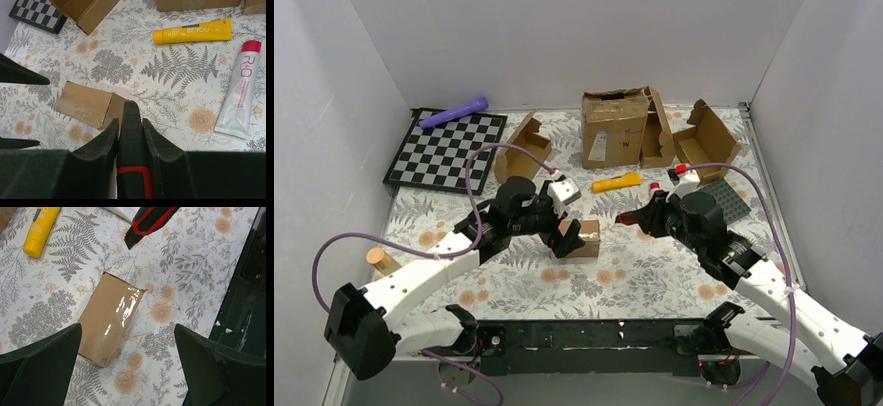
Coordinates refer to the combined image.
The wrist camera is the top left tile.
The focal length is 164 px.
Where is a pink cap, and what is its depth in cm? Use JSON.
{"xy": [252, 46], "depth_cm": 26.4}
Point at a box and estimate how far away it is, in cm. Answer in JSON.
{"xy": [84, 103], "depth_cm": 27.7}
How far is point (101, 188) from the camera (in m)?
0.064
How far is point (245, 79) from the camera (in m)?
0.260
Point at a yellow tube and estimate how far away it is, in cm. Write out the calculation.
Location: (191, 31)
Edge pixels: (153, 34), (231, 29)
Size in the image = √((231 − 153)² + (34 − 29)²) = 78 px
Real size ≈ 14.8 cm
Distance = focal length × real size / size in the image = 164 × 14.8 / 78 = 31.1 cm
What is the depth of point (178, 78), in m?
0.330
